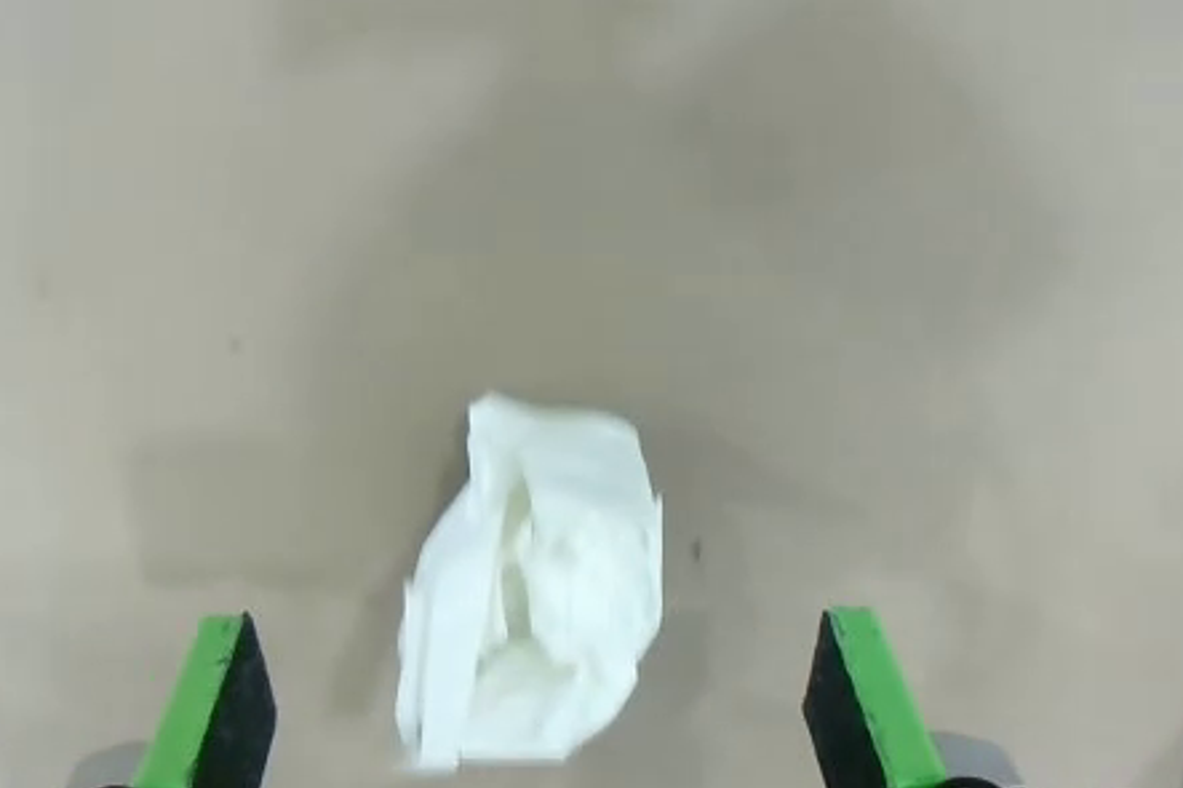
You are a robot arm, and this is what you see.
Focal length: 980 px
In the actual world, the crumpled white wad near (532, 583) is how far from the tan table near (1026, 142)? 10.9 cm.
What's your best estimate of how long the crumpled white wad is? 6.0 cm.
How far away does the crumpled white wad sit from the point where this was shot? 15.3 cm.
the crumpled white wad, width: 4.1 cm.
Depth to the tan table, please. 14.8 cm.
